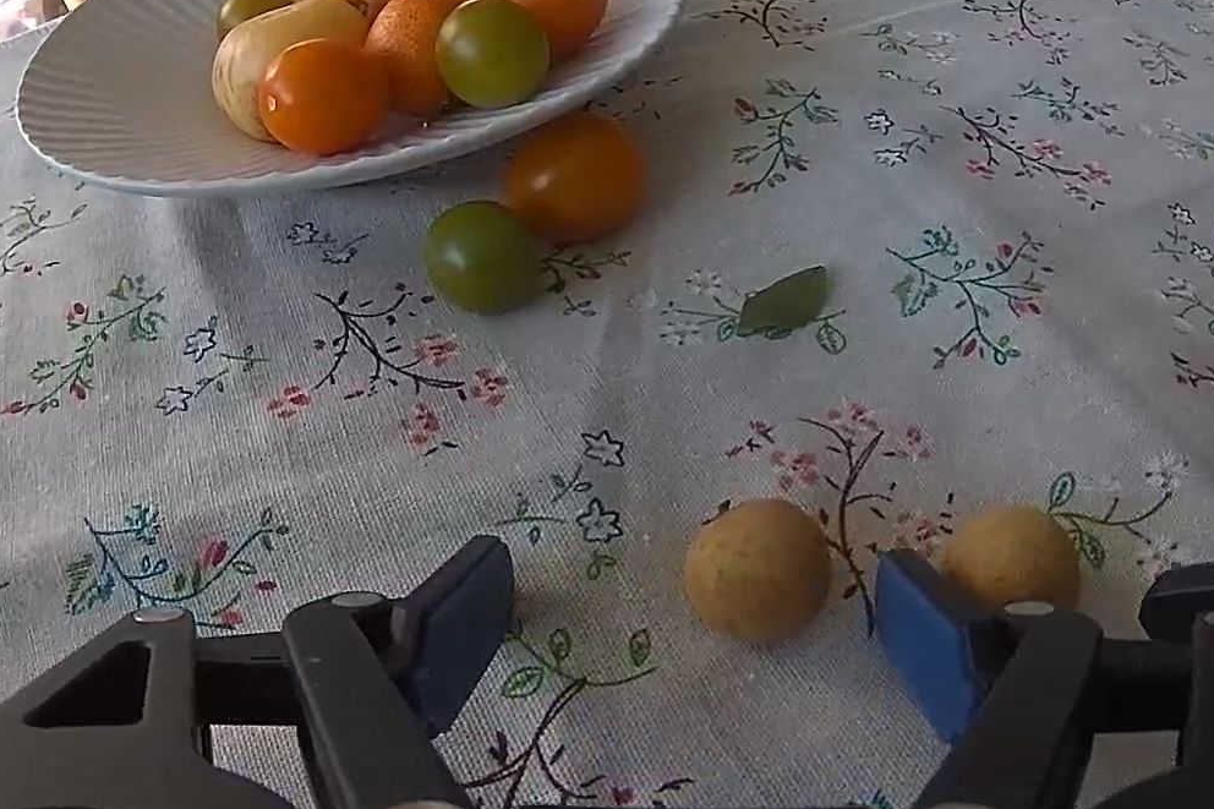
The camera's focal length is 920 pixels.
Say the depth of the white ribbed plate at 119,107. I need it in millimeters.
227 millimeters.

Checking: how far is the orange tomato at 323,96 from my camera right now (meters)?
0.207 meters.

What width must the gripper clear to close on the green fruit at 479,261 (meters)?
0.025 meters.

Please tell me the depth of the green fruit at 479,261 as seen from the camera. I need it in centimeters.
20.1 centimeters.

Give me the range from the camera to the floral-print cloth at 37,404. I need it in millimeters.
175 millimeters.

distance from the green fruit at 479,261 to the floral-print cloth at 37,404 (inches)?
4.5 inches.

